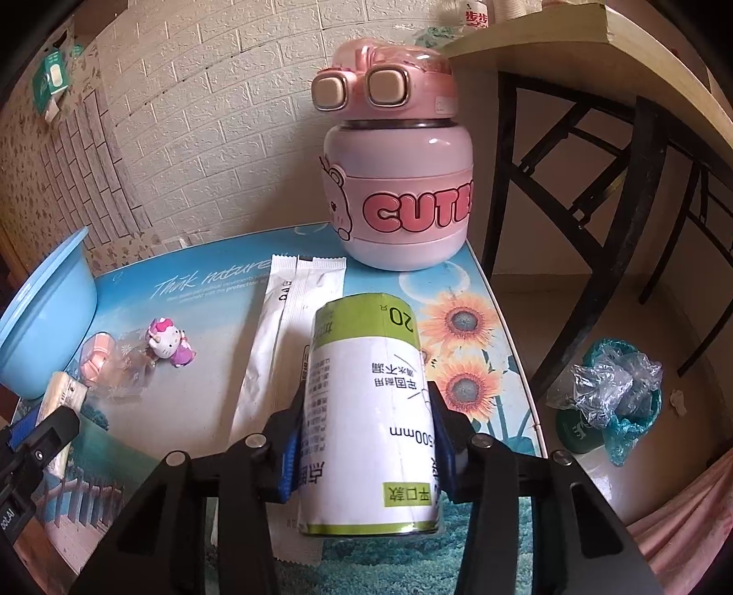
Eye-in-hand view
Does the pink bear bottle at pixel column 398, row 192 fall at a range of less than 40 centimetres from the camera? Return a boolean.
True

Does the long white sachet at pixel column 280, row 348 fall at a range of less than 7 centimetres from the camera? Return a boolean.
False

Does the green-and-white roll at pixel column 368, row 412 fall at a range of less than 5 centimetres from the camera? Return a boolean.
False

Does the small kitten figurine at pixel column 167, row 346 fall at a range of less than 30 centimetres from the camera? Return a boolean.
True

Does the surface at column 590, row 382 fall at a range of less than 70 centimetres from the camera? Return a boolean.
True

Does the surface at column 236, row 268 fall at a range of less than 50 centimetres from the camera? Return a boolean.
True

